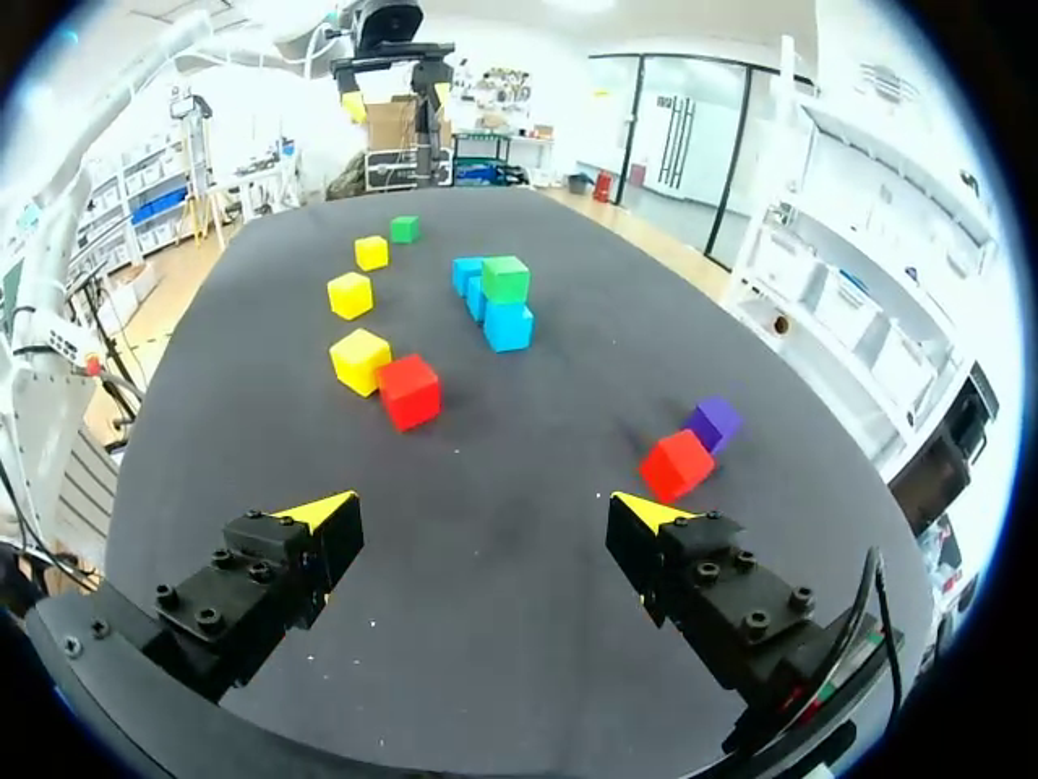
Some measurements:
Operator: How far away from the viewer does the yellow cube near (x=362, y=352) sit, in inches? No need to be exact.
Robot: approximately 8 inches
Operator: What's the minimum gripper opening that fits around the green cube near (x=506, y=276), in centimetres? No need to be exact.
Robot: approximately 4 centimetres
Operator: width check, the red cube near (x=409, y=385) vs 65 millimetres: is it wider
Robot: nope
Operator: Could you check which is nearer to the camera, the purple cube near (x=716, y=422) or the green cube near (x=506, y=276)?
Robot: the purple cube
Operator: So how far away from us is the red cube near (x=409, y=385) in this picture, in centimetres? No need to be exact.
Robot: approximately 19 centimetres
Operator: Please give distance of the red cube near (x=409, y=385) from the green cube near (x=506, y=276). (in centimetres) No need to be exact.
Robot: approximately 11 centimetres
